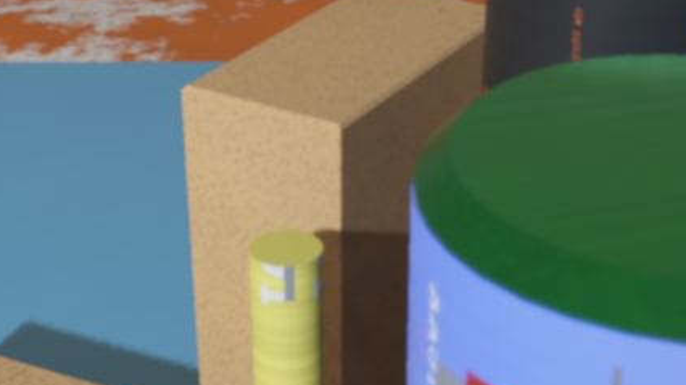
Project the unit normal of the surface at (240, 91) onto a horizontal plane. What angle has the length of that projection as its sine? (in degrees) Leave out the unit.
2
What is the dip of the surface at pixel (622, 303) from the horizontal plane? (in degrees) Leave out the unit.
45
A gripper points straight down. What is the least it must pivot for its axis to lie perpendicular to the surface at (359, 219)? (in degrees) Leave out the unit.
90
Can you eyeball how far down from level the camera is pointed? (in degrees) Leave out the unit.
28
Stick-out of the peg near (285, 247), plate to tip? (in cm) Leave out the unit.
5
